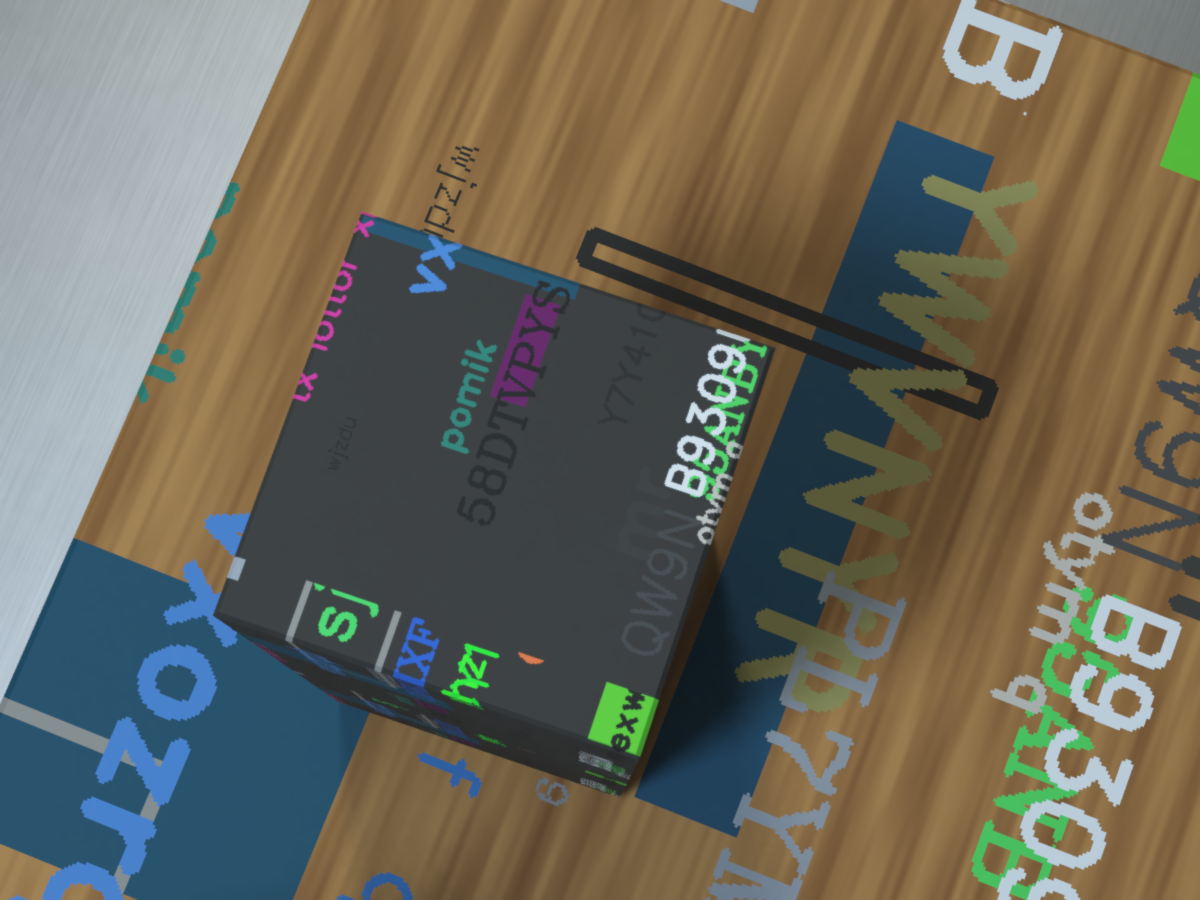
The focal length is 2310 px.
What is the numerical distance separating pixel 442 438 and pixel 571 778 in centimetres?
18.2

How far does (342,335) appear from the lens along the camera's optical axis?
376mm

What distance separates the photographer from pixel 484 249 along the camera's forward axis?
578 mm

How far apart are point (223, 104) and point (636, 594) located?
1.130m

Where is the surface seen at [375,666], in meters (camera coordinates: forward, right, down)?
(0.366, -0.036, 0.034)

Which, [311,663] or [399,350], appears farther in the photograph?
[311,663]

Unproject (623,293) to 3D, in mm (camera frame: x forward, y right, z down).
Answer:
(576, 6, -39)

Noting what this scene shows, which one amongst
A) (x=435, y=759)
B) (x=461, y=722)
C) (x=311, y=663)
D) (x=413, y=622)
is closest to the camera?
(x=413, y=622)

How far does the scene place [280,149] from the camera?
0.582 metres

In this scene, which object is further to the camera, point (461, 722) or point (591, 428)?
point (461, 722)

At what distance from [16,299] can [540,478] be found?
3.647ft

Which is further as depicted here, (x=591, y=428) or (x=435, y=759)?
(x=435, y=759)

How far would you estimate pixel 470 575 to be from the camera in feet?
1.210

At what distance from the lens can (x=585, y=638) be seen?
1.204 feet

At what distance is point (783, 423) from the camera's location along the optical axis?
0.571m

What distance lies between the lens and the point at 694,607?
56.2cm

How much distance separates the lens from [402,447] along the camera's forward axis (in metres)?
0.372

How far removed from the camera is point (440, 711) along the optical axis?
428mm

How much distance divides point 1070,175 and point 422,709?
23.7 cm

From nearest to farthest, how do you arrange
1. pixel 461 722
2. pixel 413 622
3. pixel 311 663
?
pixel 413 622, pixel 311 663, pixel 461 722

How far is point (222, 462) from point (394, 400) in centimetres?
20.3

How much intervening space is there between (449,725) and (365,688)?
40mm

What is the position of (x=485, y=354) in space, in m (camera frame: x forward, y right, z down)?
(0.375, -0.019, -0.015)
